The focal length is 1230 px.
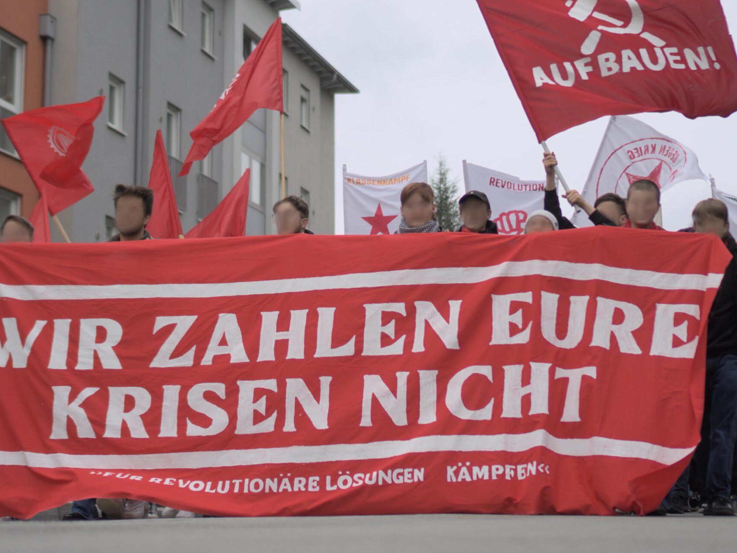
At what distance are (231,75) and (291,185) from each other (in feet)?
19.5

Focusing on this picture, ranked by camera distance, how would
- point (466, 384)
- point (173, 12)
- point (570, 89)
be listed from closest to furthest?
point (466, 384), point (570, 89), point (173, 12)

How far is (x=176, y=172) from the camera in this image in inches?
1160

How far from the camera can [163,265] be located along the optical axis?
7086mm

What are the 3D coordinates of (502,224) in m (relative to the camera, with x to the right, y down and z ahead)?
(1.76, -0.69, 16.19)

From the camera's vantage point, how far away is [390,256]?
22.8 feet

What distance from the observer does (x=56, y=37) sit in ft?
81.5

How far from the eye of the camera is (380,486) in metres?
6.40

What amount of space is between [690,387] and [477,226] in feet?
6.03

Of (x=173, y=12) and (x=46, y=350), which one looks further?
(x=173, y=12)

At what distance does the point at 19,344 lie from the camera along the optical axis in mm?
6948

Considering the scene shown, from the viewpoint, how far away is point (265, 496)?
21.3 feet

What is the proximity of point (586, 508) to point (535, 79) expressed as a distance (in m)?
2.95

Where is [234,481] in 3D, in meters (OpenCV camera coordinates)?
(-0.72, 1.09, 6.57)

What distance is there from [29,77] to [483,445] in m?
19.6

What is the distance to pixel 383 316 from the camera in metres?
6.84

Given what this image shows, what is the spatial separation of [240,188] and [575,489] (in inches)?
176

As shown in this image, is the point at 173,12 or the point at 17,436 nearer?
the point at 17,436

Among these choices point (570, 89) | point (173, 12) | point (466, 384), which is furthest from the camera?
point (173, 12)

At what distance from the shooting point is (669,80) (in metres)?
8.05

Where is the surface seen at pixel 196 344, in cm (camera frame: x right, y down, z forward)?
(-97, 38, 691)

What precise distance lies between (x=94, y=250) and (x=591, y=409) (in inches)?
116
